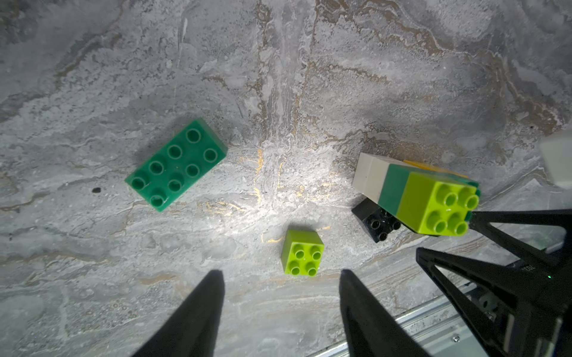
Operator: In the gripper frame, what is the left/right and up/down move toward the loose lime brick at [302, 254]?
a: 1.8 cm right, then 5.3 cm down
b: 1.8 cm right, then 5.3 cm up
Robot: a
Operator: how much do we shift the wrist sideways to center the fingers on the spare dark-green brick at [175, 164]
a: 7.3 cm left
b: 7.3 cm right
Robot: a
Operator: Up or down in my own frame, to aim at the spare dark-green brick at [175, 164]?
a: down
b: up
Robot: b
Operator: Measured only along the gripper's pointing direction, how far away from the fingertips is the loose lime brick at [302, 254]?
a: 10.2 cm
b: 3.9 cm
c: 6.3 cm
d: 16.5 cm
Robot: c
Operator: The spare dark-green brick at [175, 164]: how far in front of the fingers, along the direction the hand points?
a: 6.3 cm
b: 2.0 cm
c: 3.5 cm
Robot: a
